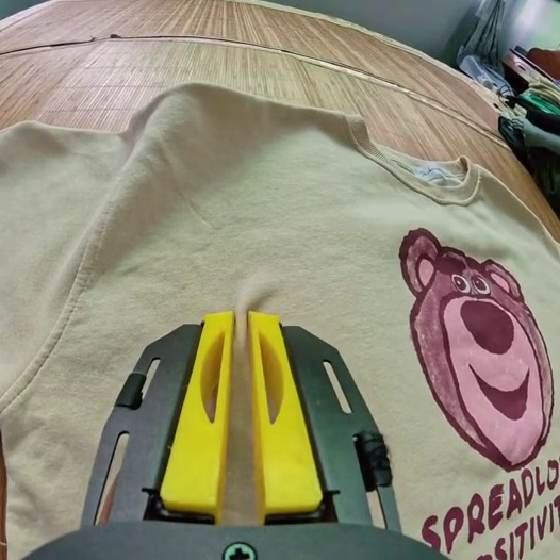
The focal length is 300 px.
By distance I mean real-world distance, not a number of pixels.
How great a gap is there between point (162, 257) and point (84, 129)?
172mm

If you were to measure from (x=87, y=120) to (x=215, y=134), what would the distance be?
14.1cm

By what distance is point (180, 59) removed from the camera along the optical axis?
1.212 ft

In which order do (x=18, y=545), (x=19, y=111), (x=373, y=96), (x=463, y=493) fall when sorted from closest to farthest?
(x=18, y=545) → (x=463, y=493) → (x=19, y=111) → (x=373, y=96)

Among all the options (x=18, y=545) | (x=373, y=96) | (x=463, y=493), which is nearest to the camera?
(x=18, y=545)

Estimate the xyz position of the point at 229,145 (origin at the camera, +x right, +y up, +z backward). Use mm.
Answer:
(-41, 117, -247)

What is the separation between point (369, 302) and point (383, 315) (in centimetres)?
1.3

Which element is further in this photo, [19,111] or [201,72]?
[201,72]

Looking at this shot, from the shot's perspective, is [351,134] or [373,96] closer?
[351,134]

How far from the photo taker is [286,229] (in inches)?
8.65

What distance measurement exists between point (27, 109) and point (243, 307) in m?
0.353

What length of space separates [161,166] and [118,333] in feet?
0.420

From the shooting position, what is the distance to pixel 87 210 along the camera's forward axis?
7.11 inches

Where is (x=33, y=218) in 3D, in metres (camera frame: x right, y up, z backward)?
(-0.170, 0.050, -0.165)

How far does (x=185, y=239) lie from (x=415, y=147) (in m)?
0.360

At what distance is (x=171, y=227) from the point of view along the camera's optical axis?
192 millimetres

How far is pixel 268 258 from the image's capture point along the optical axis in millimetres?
201

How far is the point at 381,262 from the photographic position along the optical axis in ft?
0.763

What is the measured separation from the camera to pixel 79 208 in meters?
0.180

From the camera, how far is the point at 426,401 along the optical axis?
180 millimetres

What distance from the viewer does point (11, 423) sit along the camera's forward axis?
0.317 feet

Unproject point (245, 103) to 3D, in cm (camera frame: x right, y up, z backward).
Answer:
(-2.8, 16.8, -26.1)

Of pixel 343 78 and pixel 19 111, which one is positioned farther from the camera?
pixel 343 78
